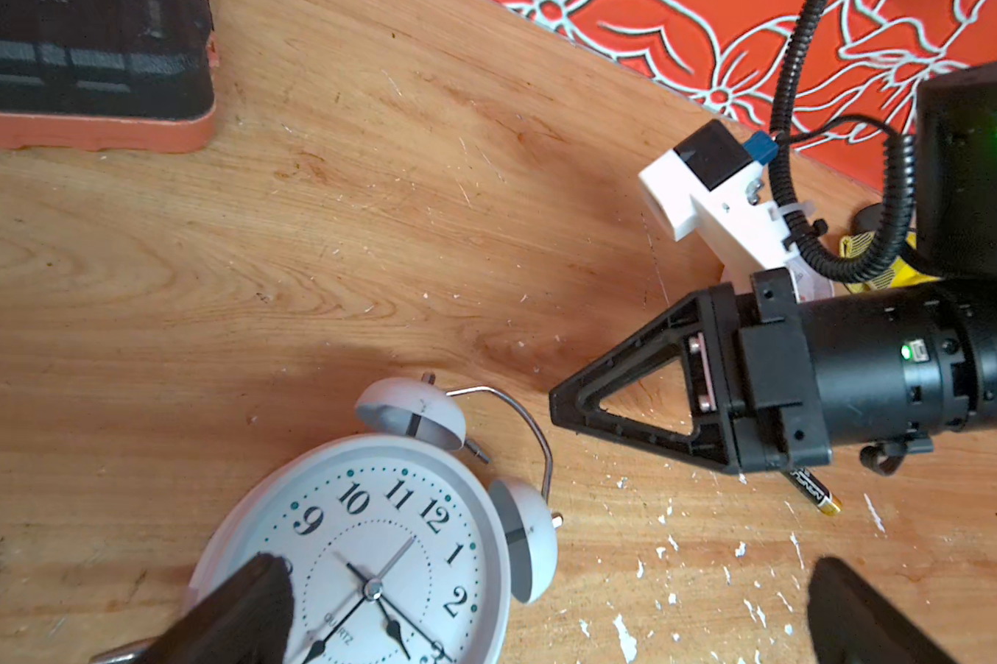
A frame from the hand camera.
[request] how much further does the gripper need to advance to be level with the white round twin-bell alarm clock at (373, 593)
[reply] Approx. 50 millimeters.
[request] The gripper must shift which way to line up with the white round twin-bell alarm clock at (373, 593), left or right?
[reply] Going by the photo, left.
